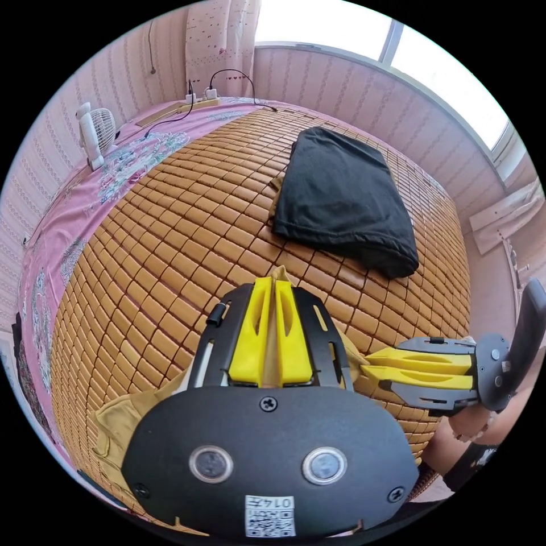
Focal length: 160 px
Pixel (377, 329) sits 24 cm from the camera.
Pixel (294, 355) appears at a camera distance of 7 cm.
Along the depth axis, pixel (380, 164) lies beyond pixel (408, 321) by 11 cm.
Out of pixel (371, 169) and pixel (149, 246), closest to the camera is pixel (149, 246).
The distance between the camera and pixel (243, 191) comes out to 32 cm.
